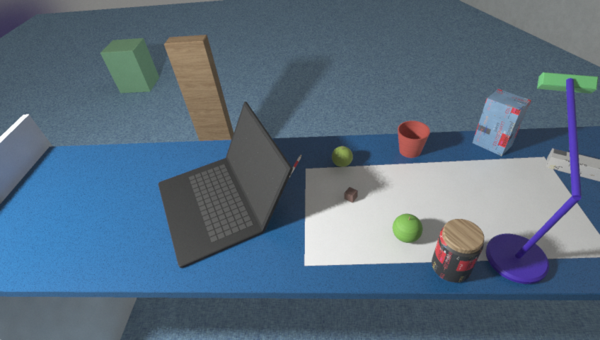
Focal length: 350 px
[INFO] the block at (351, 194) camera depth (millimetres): 928
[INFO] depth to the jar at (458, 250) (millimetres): 682
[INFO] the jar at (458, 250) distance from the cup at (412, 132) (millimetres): 466
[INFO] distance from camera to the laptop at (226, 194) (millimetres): 986
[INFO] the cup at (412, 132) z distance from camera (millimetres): 1062
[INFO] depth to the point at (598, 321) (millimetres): 1497
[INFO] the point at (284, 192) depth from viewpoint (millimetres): 991
